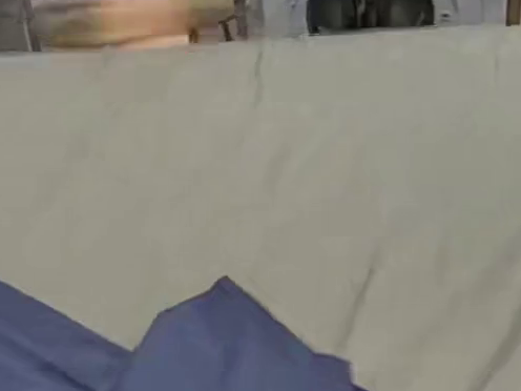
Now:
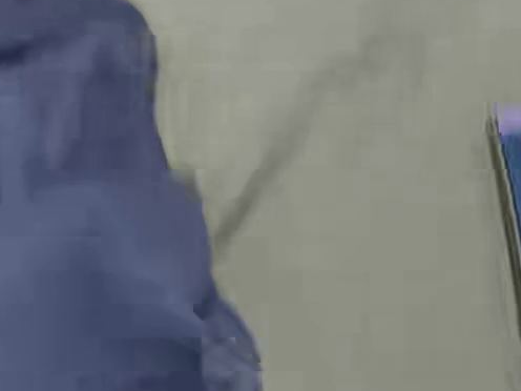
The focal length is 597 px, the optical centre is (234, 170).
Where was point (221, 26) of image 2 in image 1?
out of view
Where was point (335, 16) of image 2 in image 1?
out of view
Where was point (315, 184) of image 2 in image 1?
out of view
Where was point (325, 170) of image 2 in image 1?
out of view
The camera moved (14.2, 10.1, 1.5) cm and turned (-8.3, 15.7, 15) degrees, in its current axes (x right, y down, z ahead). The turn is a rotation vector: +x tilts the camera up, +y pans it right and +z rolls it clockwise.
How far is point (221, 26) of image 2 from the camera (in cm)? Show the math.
In image 1: out of view, so can't triangulate
Depth by eye ≈ 41.8 cm
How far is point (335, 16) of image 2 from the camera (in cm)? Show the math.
In image 1: out of view, so can't triangulate
Depth by eye ≈ 40.1 cm
